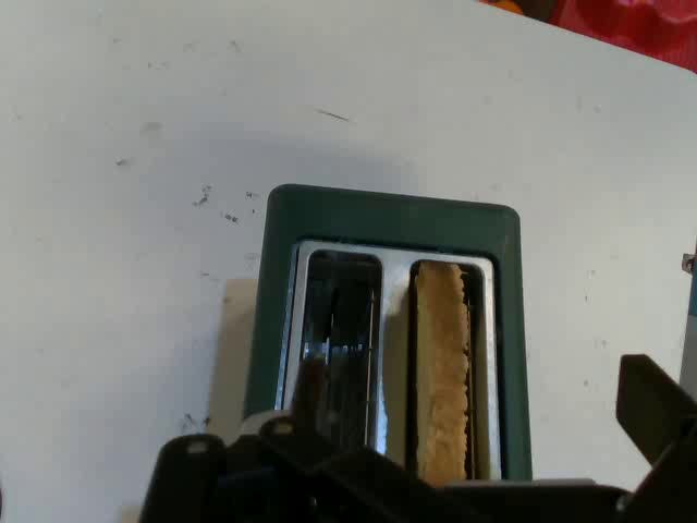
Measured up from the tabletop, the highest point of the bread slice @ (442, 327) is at 210mm.
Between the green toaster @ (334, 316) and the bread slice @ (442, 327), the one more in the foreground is the bread slice.
